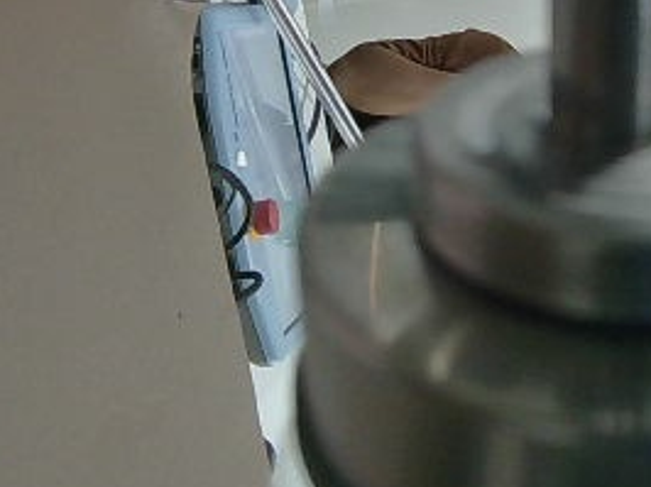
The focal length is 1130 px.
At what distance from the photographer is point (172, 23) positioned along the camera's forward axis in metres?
0.61

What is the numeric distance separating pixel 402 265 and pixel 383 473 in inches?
1.17

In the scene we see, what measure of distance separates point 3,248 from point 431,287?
30.3 cm

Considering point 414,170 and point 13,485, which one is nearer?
point 414,170

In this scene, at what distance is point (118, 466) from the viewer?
50.7cm

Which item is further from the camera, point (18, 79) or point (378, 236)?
point (18, 79)

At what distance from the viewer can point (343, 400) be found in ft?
0.56

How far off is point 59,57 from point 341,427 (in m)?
0.36

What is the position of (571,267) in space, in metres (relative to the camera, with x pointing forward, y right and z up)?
(0.151, 0.033, -0.004)

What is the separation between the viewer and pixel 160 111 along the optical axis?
58.9cm

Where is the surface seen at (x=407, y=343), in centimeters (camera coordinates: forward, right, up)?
(16.1, 1.2, -1.4)

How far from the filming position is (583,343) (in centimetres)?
15.3

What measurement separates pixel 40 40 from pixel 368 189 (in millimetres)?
325

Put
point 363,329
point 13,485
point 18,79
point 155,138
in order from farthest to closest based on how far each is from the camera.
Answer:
1. point 155,138
2. point 18,79
3. point 13,485
4. point 363,329

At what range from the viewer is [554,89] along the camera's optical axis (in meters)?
0.17

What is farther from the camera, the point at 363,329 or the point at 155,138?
the point at 155,138

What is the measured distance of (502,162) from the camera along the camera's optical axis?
0.546 feet

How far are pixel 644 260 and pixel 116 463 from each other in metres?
0.39

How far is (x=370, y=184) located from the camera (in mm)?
188

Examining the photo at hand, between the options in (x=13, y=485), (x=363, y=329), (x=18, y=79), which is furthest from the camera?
(x=18, y=79)

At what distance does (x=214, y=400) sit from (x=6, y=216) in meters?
0.21

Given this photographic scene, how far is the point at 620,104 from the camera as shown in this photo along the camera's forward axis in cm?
16.3

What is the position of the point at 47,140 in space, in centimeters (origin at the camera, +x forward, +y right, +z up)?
(47.6, -11.1, 4.2)
